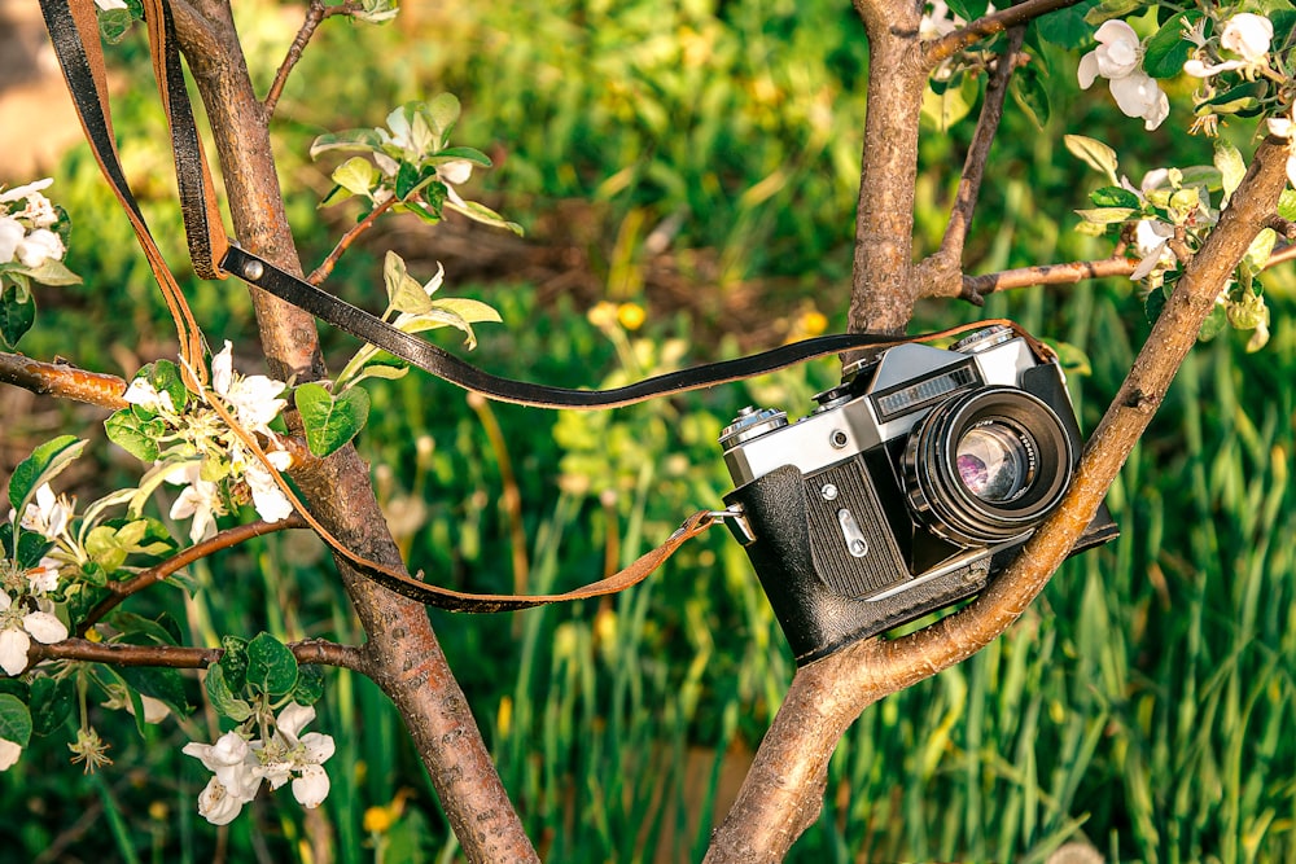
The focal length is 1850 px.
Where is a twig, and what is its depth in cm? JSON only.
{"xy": [191, 654], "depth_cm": 64.2}
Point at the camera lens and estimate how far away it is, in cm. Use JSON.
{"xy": [986, 465], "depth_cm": 68.1}
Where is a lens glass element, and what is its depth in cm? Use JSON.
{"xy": [994, 461], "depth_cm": 68.2}
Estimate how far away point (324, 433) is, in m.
0.595
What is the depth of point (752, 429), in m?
0.692
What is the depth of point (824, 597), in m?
0.682
